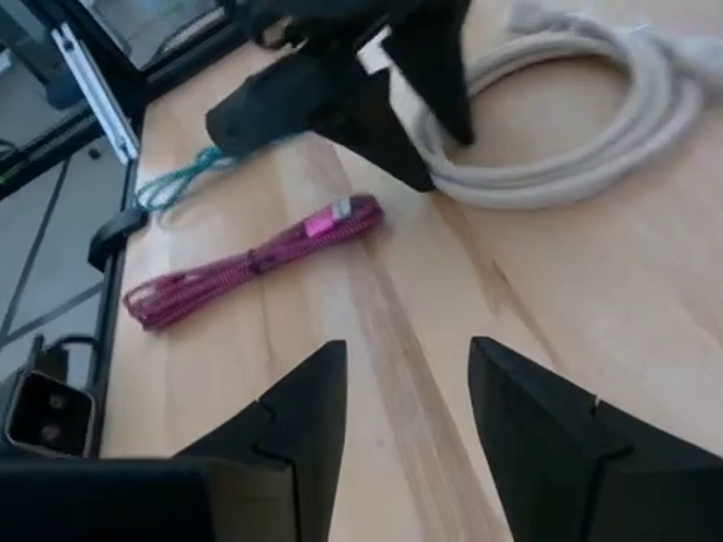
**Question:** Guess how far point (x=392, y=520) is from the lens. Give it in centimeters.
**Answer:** 17.6 centimeters

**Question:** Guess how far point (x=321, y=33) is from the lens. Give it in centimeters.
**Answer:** 22.7 centimeters

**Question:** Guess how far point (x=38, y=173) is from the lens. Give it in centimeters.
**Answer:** 58.2 centimeters

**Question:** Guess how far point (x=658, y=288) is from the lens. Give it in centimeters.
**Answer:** 18.4 centimeters

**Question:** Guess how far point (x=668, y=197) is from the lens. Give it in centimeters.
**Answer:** 20.5 centimeters

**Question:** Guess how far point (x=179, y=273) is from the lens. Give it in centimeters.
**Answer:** 30.0 centimeters

